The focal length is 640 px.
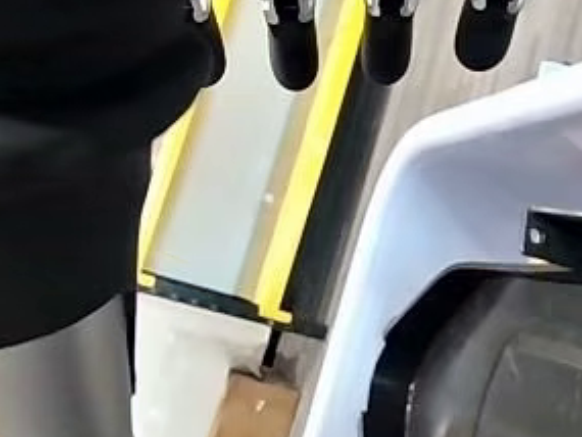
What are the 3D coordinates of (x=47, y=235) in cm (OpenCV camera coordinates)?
(-2.3, 0.2, 6.5)

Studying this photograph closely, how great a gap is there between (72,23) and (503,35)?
13.4cm

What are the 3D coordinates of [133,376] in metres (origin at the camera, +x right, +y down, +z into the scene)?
(-0.020, 0.021, 0.089)

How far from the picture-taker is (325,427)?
0.37 m

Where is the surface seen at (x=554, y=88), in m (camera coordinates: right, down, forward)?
(0.102, -0.050, 0.238)

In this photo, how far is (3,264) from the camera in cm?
6.5

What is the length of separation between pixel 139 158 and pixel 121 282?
1.5 centimetres

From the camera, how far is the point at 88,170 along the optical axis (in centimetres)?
6.2

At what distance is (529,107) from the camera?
25.2 cm

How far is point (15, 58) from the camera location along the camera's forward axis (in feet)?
0.18

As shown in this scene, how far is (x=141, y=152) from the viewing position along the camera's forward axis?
6.7 centimetres

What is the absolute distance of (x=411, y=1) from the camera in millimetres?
165

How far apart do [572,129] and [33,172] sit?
0.23 meters

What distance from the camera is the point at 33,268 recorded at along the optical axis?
0.07m

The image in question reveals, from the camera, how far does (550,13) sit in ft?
3.04
